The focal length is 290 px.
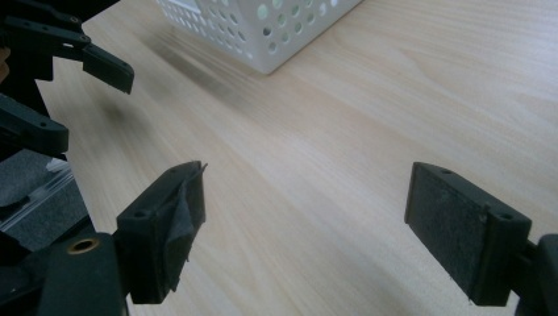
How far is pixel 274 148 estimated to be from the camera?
0.659ft

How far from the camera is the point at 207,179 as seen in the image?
201 millimetres

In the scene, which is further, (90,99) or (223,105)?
(90,99)

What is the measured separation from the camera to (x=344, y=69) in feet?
0.749

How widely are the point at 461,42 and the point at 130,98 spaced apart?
295mm

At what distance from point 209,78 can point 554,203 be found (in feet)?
0.843

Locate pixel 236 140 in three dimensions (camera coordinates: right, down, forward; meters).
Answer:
(-0.032, -0.013, 0.215)

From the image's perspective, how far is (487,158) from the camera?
157mm

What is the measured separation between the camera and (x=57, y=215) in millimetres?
1071

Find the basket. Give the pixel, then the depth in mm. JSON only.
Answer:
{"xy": [263, 26], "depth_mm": 212}

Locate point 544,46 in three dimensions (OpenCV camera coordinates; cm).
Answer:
(17.7, -7.4, 19.0)

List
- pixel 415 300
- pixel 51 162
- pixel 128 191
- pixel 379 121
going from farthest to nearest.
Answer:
pixel 51 162
pixel 128 191
pixel 379 121
pixel 415 300

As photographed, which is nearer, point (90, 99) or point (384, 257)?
point (384, 257)

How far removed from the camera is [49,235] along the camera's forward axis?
40.38 inches

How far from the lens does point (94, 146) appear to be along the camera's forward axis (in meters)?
0.258

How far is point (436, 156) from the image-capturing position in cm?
16.5

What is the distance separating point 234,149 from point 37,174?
1454 millimetres

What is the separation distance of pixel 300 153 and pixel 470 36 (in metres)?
0.158
